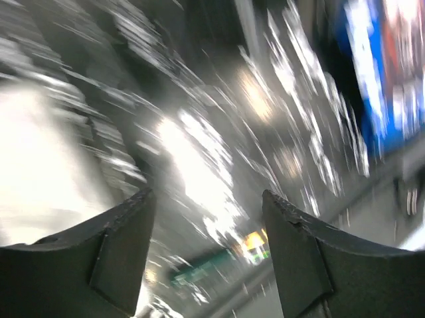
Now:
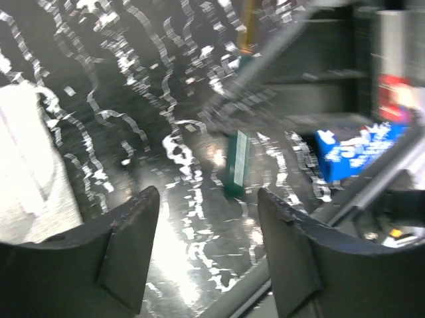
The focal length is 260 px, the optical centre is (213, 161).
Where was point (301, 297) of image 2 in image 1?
on the gripper
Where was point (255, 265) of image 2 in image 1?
hidden
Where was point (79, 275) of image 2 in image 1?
on the gripper
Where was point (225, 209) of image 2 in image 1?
[249, 180]
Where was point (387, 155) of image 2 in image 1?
out of view
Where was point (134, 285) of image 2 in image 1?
on the gripper
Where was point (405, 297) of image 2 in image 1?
on the gripper
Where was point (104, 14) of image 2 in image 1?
out of view
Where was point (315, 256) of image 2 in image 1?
on the gripper
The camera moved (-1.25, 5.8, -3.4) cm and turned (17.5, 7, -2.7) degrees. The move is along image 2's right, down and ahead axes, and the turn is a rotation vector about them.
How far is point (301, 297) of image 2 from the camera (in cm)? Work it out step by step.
Same point in image 1: it moves with the camera, so can't triangulate
Depth ≈ 8.2 cm
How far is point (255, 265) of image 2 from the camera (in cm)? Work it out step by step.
Same point in image 1: hidden, so can't triangulate
Depth ≈ 34.3 cm
